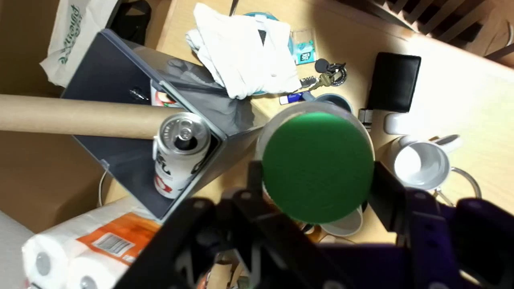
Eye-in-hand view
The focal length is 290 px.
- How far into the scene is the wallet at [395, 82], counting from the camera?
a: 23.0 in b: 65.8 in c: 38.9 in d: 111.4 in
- a
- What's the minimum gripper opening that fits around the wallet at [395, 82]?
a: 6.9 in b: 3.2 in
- b
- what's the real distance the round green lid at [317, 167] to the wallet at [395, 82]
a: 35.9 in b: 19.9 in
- b
